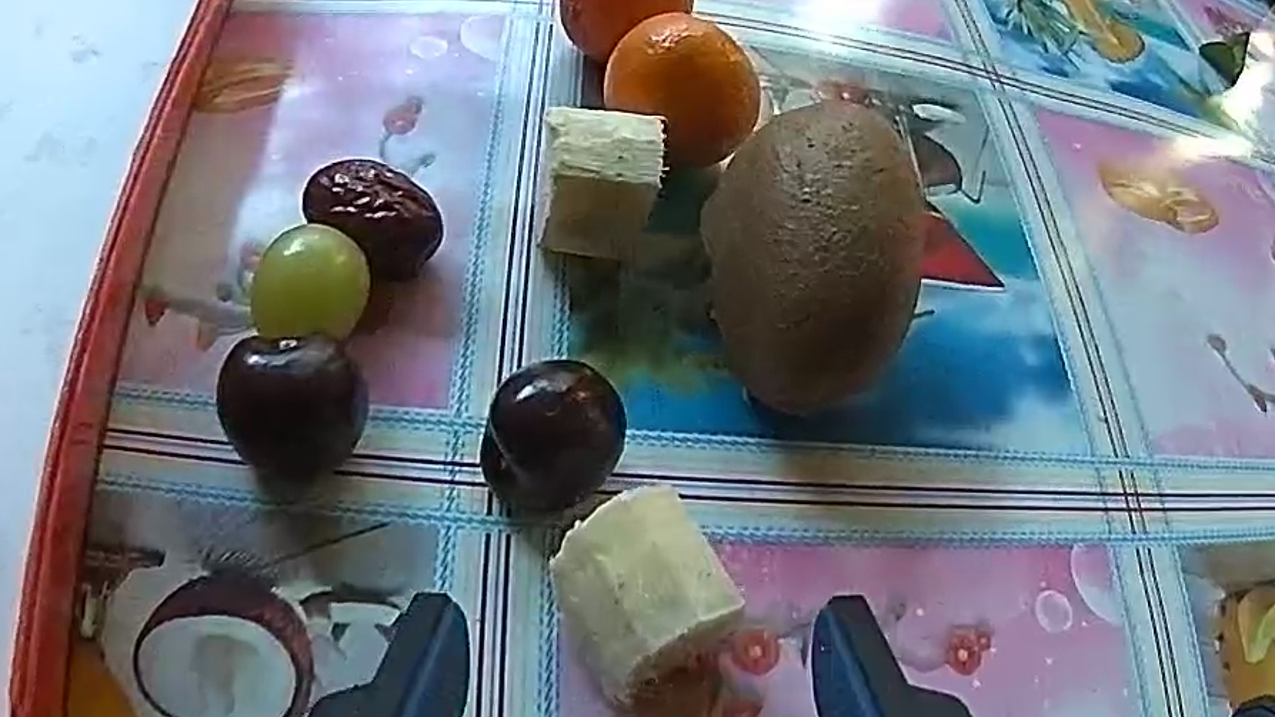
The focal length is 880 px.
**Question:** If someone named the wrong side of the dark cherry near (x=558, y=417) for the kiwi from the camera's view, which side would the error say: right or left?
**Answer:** left

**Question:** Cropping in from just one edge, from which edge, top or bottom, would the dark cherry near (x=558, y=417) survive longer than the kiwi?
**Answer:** top

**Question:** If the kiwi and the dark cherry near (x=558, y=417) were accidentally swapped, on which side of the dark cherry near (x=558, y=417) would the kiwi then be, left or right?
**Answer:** left

